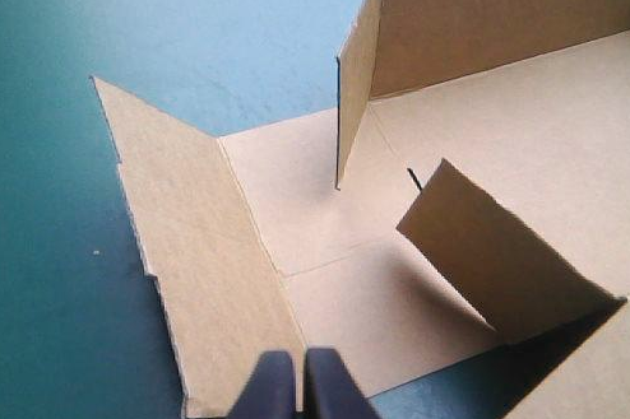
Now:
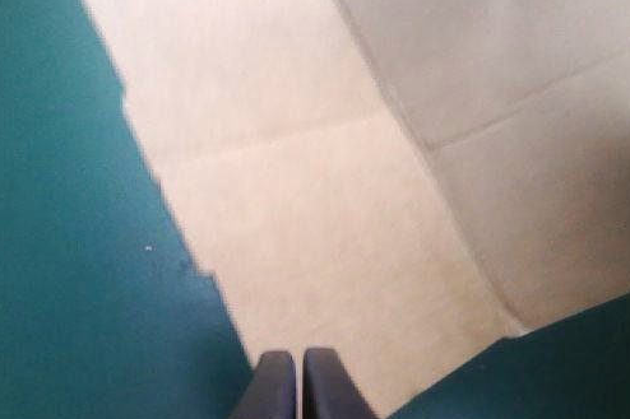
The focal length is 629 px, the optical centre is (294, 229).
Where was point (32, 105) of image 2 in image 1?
out of view
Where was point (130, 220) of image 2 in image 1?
[80, 228]
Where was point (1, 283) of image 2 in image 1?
out of view
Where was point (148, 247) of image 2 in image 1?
[96, 252]
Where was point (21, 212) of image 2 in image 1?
out of view
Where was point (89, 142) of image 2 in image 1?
[38, 154]
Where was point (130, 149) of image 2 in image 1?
[78, 160]
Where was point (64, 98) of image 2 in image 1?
[11, 113]
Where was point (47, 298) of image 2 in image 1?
out of view
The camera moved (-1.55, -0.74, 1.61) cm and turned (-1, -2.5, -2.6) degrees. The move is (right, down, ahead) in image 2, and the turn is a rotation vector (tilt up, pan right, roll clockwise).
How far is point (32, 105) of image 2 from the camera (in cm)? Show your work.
Match in image 1: out of view, so can't triangulate
Estimated depth: about 39.9 cm
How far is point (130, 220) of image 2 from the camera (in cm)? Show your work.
Match in image 1: (80, 228)
Lens distortion: small
Corrected for the turn = (80, 228) rotated by (1, 2.5, 2.6) degrees = (111, 208)
Disparity in x = 111 - 130 = -19 px
Pixels from centre = 111 - 294 = -183 px
Depth = (focal length * move right - pixels from centre * move ahead) / disparity = (629 * (-1.55) - (-183) * 1.61) / (-19) = (-974.95 - (-294.63)) / (-19) = -680.32 / (-19) = 35.8 cm
